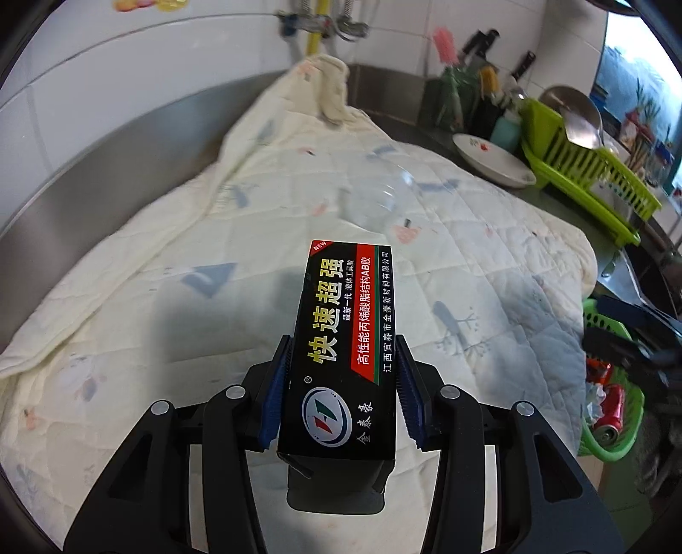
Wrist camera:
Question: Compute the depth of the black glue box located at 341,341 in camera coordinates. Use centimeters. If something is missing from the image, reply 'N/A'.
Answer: 11.1 centimetres

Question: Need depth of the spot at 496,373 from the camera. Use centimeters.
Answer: 17.0 centimetres

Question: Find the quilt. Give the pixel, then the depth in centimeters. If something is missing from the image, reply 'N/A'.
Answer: 171,298, 18.1 centimetres

